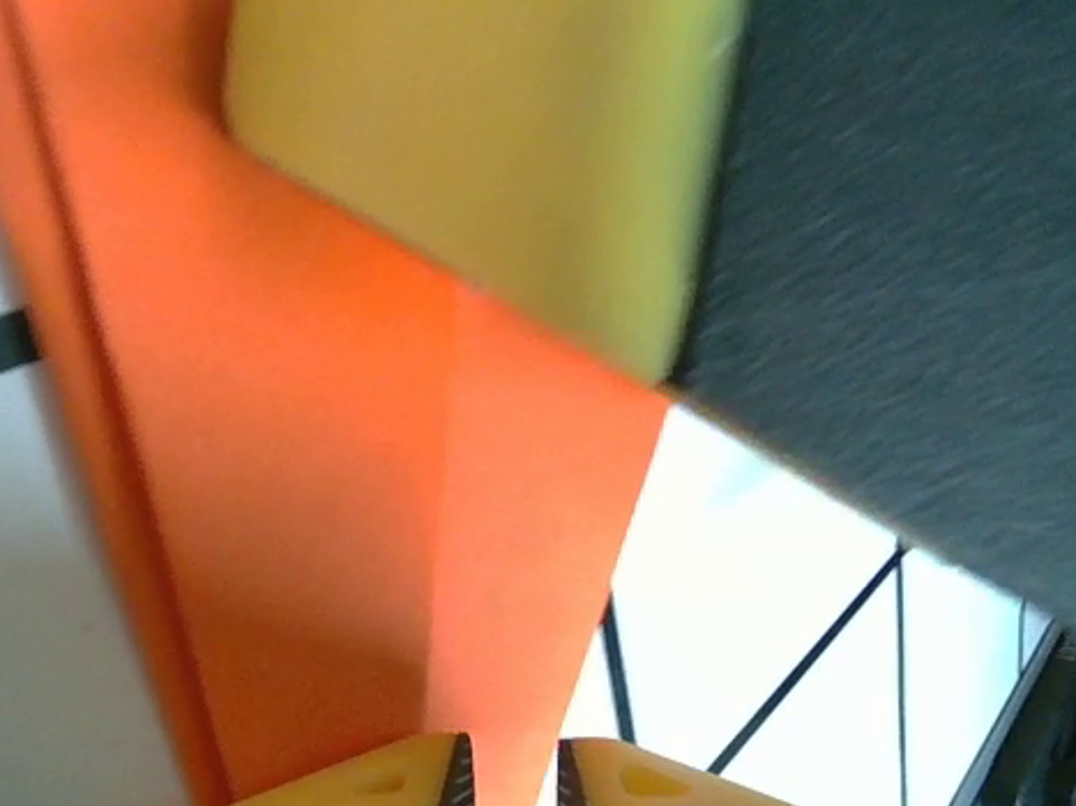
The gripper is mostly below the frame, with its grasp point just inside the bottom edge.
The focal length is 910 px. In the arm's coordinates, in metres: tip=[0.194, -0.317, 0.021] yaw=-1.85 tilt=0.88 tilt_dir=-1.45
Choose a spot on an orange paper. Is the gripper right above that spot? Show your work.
Orange paper: pixel (346, 464)
Where the gripper would land: (444, 744)
Gap right in the image ~ -0.013 m
Gap up in the image ~ 0.034 m
Image right, in the arm's axes = (cos(yaw), sin(yaw)) = (cos(-1.85), sin(-1.85)) = (-0.276, -0.961)
Image up, in the arm's axes = (-sin(yaw), cos(yaw)) = (0.961, -0.276)
Move = gap right * image right + gap up * image up = -0.013 * (-0.276, -0.961) + 0.034 * (0.961, -0.276) = (0.036, 0.003) m
New position = tip + move = (0.194, -0.317) + (0.036, 0.003) = (0.230, -0.314) m
Length of the move = sqrt(0.036**2 + 0.003**2) = 0.036 m
Lined up (within 0.02 m)? 0.036 >= 0.02, so no
